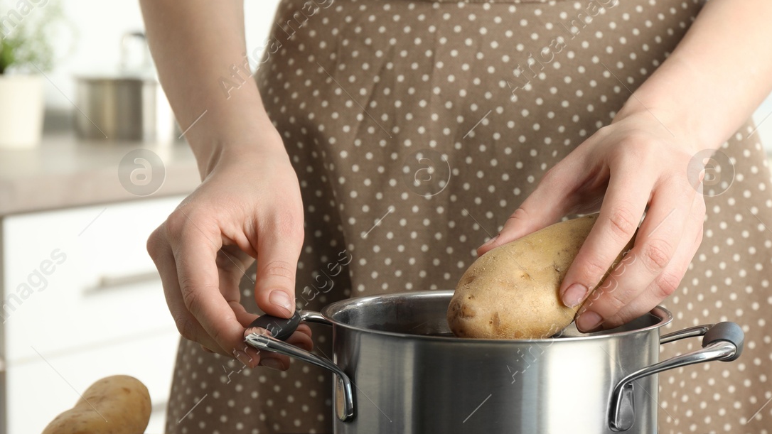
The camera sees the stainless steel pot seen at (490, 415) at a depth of 0.96 m.
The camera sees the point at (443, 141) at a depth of 1.41 m.
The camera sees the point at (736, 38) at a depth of 1.30 m.
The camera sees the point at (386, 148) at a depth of 1.41 m.
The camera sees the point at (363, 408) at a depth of 0.99 m.
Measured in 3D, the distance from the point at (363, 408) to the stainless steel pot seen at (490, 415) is 0.08 m.
